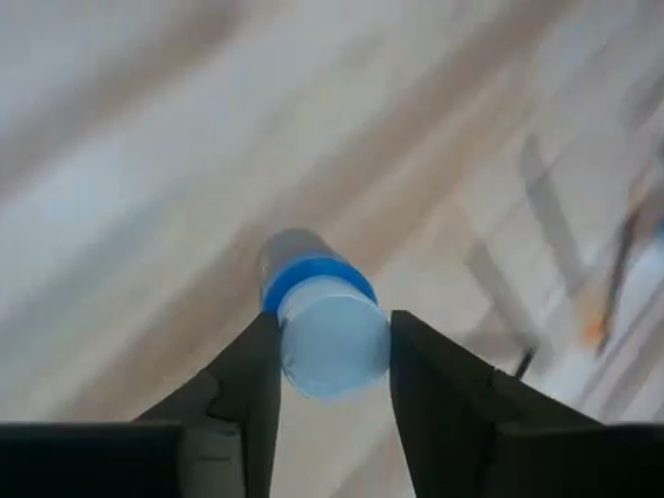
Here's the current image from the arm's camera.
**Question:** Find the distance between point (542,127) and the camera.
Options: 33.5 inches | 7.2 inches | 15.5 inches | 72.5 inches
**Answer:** 15.5 inches

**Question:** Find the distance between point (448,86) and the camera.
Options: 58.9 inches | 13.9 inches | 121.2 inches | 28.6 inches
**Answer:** 13.9 inches

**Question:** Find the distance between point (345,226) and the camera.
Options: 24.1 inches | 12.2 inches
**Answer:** 12.2 inches

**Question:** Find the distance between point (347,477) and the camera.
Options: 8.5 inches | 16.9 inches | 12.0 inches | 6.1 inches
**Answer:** 12.0 inches

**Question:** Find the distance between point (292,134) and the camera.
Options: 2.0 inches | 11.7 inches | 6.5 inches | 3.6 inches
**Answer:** 11.7 inches

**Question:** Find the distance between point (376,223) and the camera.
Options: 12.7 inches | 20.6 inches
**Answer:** 12.7 inches

